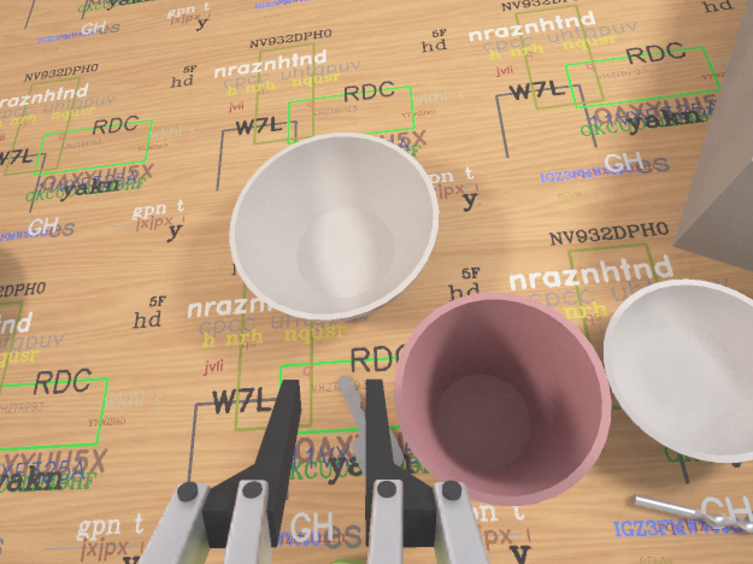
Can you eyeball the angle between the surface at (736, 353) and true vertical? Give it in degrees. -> 44 degrees
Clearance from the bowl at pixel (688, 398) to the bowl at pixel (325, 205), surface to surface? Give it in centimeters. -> 9.2 cm
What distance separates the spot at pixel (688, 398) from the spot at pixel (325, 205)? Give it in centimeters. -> 22.3 cm
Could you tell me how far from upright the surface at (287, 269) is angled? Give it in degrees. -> 48 degrees
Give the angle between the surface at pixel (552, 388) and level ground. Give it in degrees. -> 82 degrees
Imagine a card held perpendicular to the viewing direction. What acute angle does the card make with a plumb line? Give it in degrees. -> 66 degrees
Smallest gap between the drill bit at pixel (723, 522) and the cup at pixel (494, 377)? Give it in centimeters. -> 4.7 cm
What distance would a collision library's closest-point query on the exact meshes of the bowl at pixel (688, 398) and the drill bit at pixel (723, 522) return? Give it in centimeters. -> 2.6 cm
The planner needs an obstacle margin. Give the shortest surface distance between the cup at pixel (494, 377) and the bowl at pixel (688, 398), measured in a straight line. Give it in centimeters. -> 2.7 cm
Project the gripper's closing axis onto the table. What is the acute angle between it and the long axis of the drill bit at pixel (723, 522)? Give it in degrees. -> 14 degrees
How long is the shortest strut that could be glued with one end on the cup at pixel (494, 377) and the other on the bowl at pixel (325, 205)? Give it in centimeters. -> 3.5 cm
